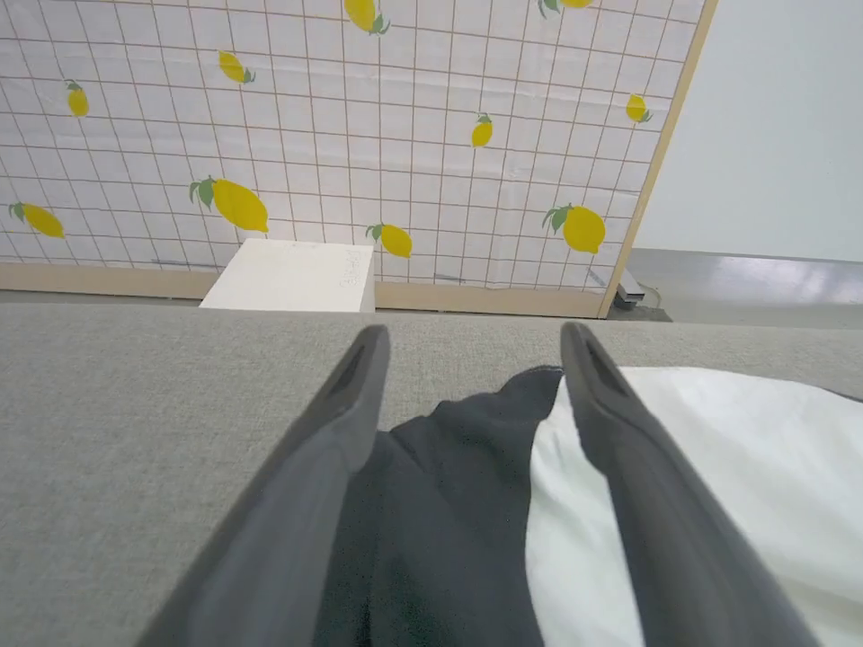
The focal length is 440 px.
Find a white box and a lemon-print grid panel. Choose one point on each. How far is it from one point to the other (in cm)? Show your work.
White box: at (289, 274), depth ≈ 71.5 cm
Lemon-print grid panel: at (289, 108), depth ≈ 65.6 cm
Offset across the image ≈ 24.4 cm
Depth offset = 71.5 - 65.6 = 5.9 cm
Straight-line distance = sqrt(offset across the image^2 + depth offset^2) = sqrt(24.4^2 + 5.9^2) = 25.1 cm
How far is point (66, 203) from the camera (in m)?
0.721
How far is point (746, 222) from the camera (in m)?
1.021
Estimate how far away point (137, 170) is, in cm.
69.7
